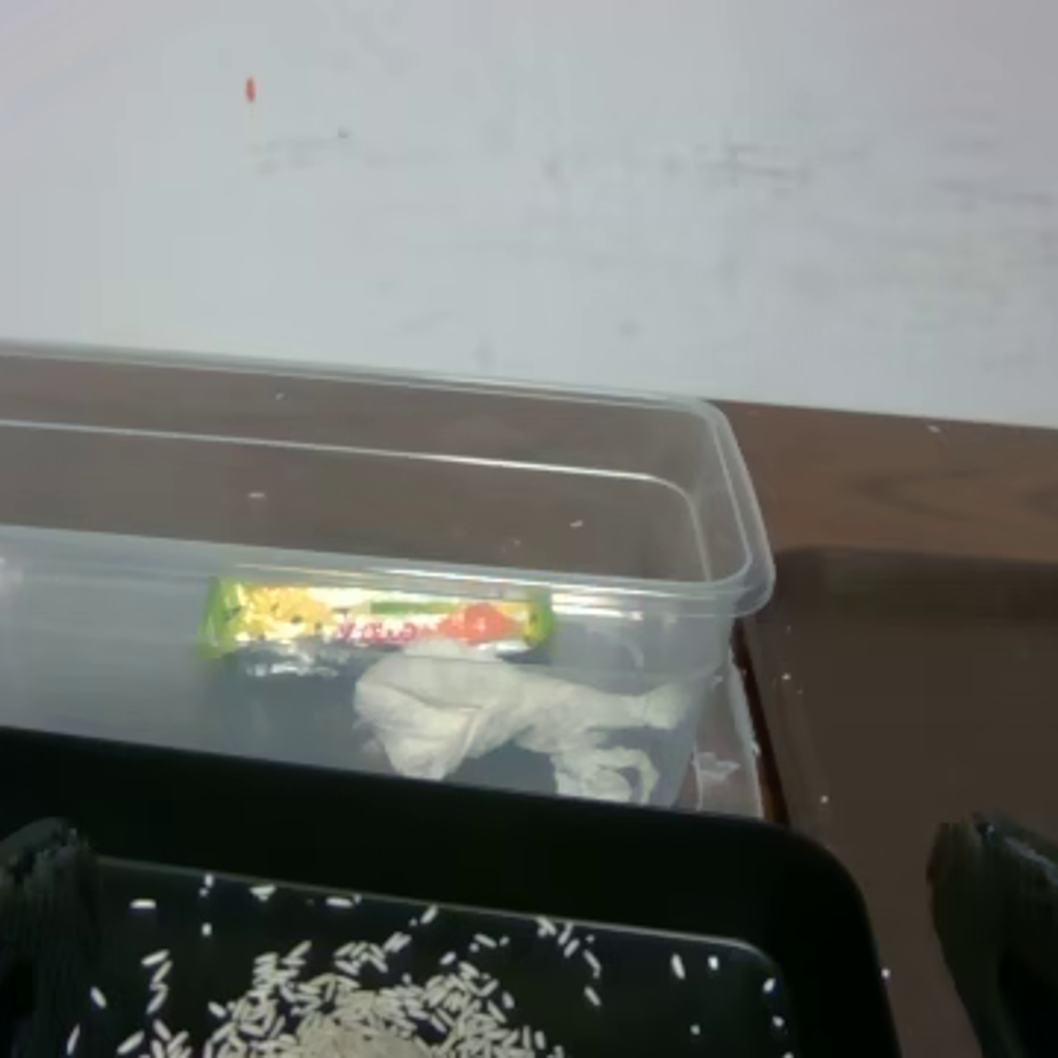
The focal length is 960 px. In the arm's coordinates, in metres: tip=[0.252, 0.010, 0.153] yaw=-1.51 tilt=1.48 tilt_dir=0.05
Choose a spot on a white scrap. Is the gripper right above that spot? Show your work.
White scrap: pixel (504, 715)
Spot straight below the gripper: below the picture
Offset right in the picture ≈ 0.009 m
Offset up in the picture ≈ 0.168 m
Picture right, in the arm's axes = (cos(yaw), sin(yaw)) = (cos(-1.51), sin(-1.51)) = (0.061, -0.998)
Picture up, in the arm's axes = (-sin(yaw), cos(yaw)) = (0.998, 0.061)
Move = offset right × picture right + offset up × picture up = 0.009 × (0.061, -0.998) + 0.168 × (0.998, 0.061) = (0.168, 0.001) m
New position = tip + move = (0.252, 0.010) + (0.168, 0.001) = (0.420, 0.011) m
Distance to move = √(0.168² + 0.001²) = 0.168 m
Lined up (within 0.02 m)? 0.168 ≥ 0.02, so no
